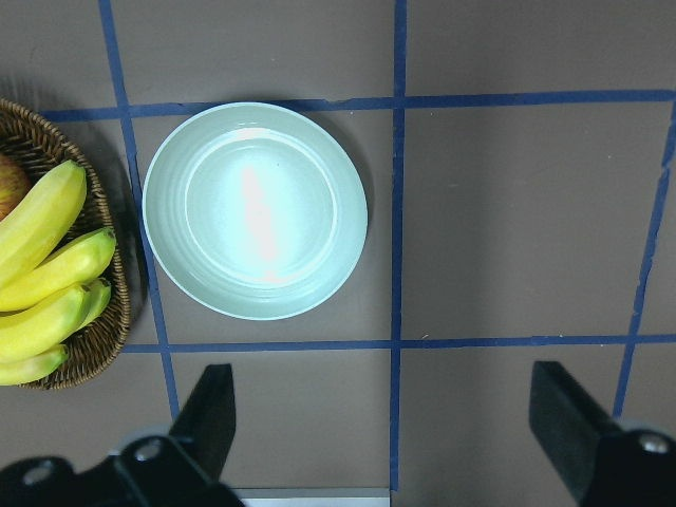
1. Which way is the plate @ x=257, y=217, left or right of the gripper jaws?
left
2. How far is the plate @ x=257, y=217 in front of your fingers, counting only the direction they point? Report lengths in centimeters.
29.7 cm
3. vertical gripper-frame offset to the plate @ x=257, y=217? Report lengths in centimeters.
up 0.9 cm
